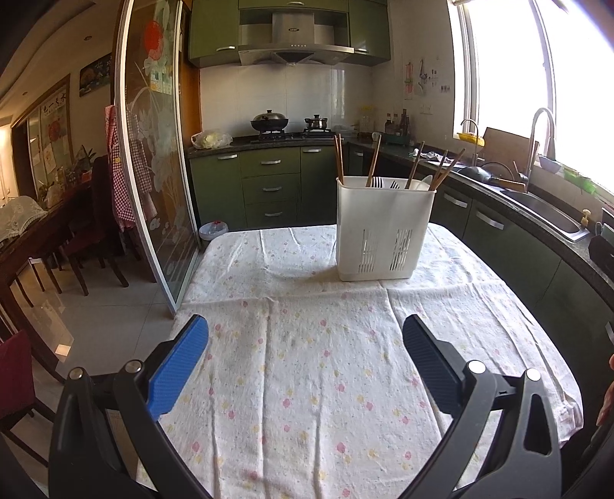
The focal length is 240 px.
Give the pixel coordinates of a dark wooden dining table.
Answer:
[34,238]

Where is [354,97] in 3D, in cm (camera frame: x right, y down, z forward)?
(51.6, -160.2, 204.0)

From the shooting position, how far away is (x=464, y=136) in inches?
45.45

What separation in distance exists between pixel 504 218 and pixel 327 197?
1563 mm

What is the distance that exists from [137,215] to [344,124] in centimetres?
209.0

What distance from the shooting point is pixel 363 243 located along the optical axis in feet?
1.123

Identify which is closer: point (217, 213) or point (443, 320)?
point (443, 320)

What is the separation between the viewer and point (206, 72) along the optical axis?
163.5cm

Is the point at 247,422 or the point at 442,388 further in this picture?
the point at 247,422

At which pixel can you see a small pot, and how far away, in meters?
(316, 122), 1.842 meters

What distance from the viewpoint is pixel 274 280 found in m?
0.388

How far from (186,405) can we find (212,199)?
6.000 ft

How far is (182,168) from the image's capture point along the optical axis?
151.8 cm

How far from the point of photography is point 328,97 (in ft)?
6.564

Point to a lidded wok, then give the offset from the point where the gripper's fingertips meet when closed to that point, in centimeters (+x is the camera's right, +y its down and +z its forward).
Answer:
(269, 122), offset (-28.9, -108.9, 157.2)

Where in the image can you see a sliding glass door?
(153, 154)

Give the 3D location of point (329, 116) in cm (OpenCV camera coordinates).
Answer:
(24.2, -137.4, 210.4)

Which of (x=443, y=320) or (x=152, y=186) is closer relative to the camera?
(x=443, y=320)

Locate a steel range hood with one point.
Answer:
[293, 46]

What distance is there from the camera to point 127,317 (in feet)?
3.867

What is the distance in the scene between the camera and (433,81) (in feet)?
4.040

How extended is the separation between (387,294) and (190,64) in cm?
231.7
